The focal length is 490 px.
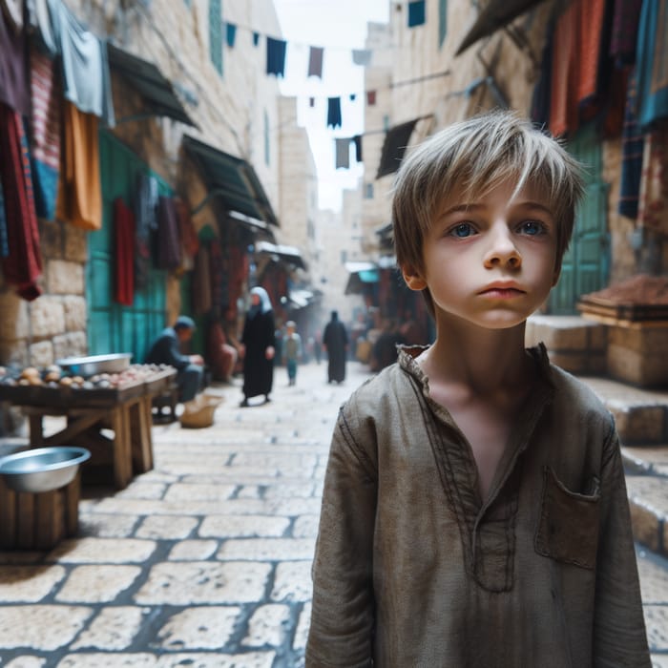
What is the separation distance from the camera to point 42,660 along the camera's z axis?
6.07 feet

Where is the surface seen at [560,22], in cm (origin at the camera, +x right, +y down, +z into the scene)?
(255, -350, 551)

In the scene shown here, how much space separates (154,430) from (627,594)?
5492mm

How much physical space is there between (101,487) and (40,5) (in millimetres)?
3848

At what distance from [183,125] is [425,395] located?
9.46m

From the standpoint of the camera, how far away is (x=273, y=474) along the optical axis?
406 centimetres

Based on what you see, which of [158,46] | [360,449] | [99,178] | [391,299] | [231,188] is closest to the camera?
[360,449]

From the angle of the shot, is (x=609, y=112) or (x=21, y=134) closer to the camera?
(x=21, y=134)

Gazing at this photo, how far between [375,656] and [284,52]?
32.0ft

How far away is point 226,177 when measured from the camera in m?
9.80

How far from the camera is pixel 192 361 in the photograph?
7.54 metres

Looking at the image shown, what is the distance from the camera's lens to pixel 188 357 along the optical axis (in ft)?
24.5

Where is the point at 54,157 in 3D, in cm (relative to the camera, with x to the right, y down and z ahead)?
(-246, -155, 432)

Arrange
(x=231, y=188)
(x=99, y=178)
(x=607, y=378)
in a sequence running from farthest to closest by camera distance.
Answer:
(x=231, y=188), (x=99, y=178), (x=607, y=378)

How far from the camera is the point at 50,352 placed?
4.86 m

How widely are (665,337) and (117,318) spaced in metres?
6.13

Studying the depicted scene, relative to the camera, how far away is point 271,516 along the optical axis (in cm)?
318

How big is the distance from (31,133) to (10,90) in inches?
19.5

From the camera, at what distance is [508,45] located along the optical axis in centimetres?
752

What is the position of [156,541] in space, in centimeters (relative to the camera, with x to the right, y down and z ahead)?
(-102, 119, 281)

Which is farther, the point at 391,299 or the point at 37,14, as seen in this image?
the point at 391,299

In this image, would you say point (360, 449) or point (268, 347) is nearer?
point (360, 449)

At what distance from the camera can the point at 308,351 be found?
75.6 feet
